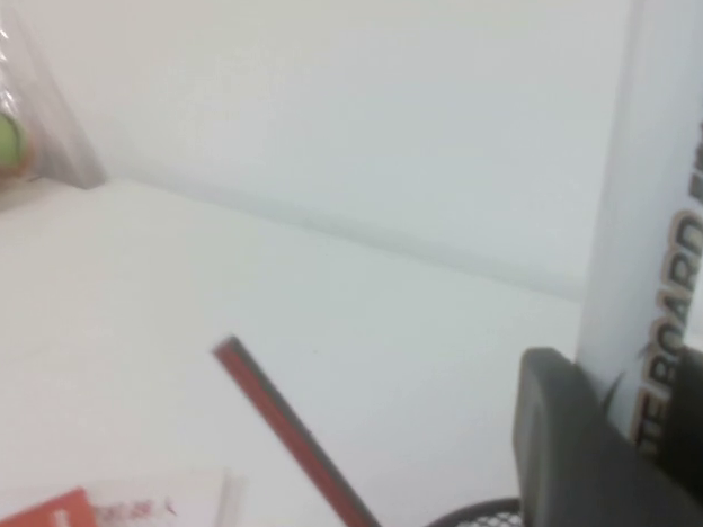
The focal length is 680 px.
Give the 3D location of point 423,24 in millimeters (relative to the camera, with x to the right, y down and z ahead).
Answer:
(51, -172, 493)

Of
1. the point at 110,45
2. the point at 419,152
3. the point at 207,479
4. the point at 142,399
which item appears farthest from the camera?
the point at 110,45

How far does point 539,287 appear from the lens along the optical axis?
543 millimetres

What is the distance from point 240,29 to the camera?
0.620 metres

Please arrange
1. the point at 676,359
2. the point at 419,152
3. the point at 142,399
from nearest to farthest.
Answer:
the point at 676,359, the point at 142,399, the point at 419,152

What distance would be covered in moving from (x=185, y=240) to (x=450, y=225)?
0.303 meters

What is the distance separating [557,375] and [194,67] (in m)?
0.659

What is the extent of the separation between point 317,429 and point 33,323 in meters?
0.307

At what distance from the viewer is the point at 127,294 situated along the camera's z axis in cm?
61.9

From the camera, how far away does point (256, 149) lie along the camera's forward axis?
696 millimetres

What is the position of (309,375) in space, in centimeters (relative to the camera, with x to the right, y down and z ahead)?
(-2.9, 7.8, 46.8)

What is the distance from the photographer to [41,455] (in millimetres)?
416

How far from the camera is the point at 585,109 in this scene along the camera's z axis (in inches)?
17.59

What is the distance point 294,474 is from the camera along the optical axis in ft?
1.244

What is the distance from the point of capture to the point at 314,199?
2.213 feet

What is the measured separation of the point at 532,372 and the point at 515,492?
26.5 cm

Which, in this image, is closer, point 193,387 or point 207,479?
point 207,479

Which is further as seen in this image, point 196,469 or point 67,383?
point 67,383

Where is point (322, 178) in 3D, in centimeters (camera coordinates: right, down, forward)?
(-2.7, -8.1, 65.0)

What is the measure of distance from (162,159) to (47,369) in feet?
1.242

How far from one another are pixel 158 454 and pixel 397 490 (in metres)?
0.147

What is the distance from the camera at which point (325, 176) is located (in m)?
0.647

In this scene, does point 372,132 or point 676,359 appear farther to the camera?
point 372,132
